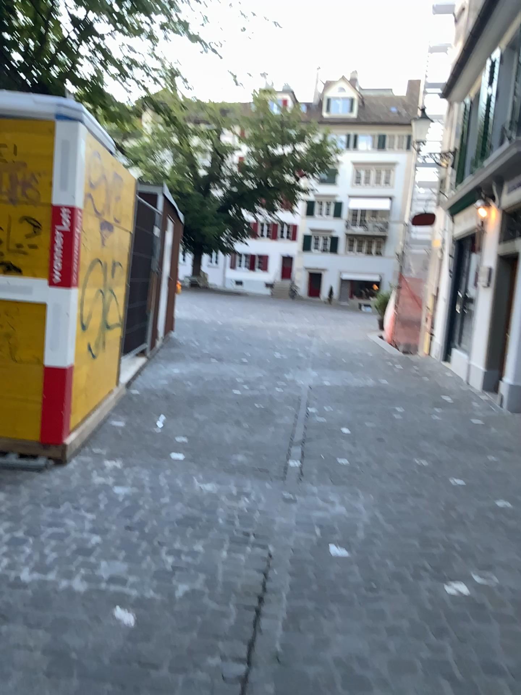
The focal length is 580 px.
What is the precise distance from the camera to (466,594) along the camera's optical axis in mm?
2482

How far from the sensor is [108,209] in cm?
455

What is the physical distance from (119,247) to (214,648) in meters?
3.41

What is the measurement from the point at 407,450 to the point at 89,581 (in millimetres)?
2708

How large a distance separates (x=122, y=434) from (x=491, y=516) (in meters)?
2.82

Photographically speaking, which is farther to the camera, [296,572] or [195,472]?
[195,472]

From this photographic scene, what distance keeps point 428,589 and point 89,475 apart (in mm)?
2160

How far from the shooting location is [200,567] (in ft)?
8.50

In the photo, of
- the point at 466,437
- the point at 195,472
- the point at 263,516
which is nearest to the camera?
the point at 263,516

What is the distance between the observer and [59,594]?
7.41 ft

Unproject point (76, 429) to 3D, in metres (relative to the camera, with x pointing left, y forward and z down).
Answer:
(1.32, 4.14, 0.64)

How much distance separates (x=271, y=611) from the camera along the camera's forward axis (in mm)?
2283

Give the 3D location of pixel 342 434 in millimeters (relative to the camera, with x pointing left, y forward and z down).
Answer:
(-689, 4828, 789)

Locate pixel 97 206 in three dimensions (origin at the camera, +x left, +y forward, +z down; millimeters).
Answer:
(1267, 4523, -1045)

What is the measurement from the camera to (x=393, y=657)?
2.09 m

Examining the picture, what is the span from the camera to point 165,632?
2092mm

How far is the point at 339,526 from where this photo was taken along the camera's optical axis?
3.04 meters

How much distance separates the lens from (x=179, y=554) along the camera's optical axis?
2.70 metres

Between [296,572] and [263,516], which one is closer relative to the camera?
[296,572]

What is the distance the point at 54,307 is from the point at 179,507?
148cm

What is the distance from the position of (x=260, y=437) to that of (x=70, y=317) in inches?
77.0

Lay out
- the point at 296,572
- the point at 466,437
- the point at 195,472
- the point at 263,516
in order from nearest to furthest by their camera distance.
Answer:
the point at 296,572 → the point at 263,516 → the point at 195,472 → the point at 466,437
